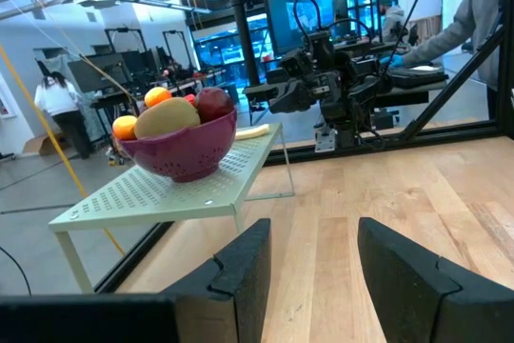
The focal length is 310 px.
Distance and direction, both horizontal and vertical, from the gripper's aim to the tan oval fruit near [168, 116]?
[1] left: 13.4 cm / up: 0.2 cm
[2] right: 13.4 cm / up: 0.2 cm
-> [1]
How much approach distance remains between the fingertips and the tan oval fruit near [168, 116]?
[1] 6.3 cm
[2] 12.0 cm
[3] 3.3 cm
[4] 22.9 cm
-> [4]
